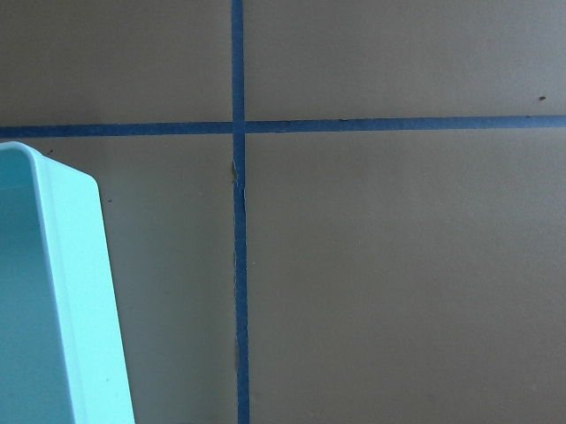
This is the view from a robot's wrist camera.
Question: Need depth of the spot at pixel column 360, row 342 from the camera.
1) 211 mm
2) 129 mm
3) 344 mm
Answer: 3

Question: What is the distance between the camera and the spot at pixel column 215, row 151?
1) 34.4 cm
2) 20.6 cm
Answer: 1

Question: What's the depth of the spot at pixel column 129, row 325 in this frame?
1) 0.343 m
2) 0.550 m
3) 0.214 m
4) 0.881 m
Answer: 1

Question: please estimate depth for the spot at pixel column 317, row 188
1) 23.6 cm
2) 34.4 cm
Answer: 2

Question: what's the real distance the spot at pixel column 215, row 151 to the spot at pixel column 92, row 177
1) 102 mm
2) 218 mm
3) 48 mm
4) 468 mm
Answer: 1

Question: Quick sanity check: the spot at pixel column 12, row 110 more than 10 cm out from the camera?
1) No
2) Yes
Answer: 2

